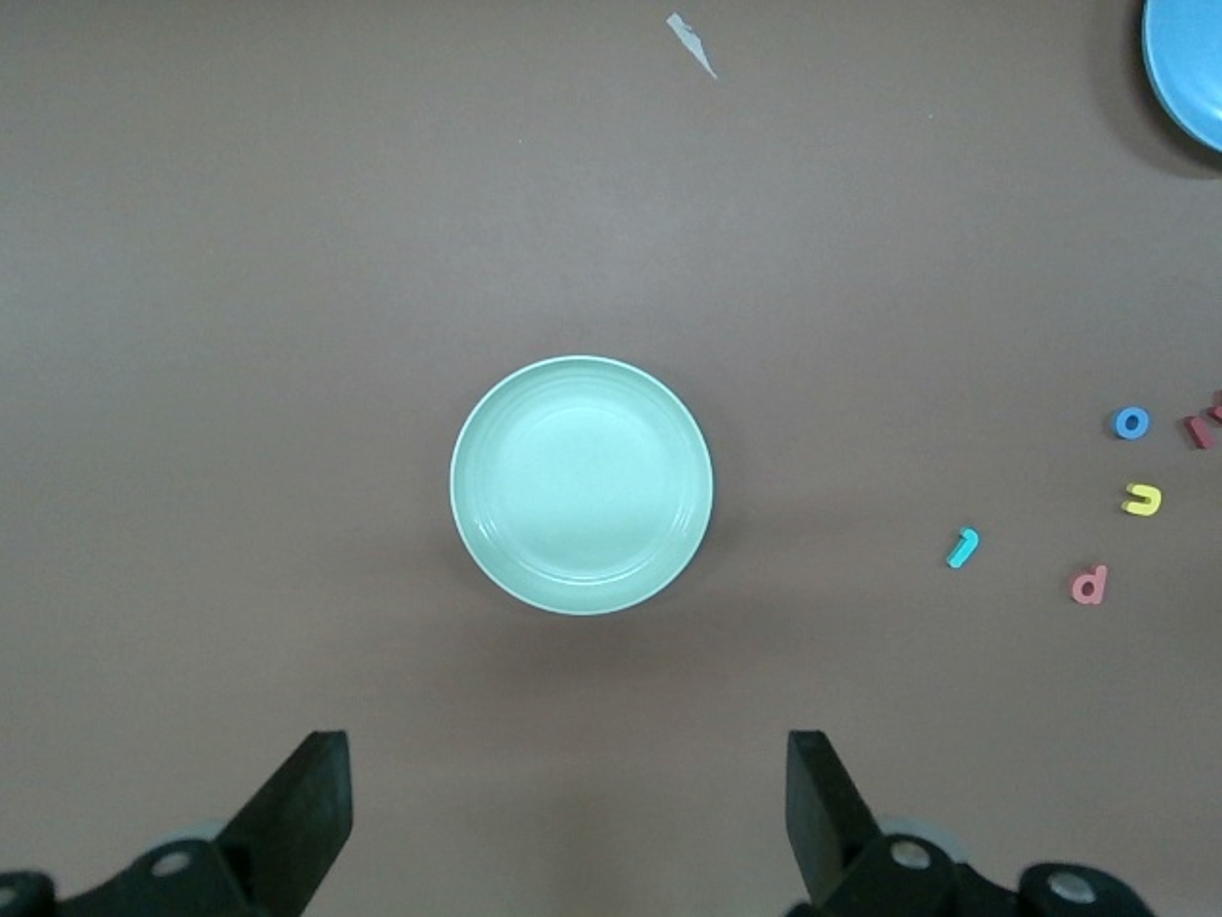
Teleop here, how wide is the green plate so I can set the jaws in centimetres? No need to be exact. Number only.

20

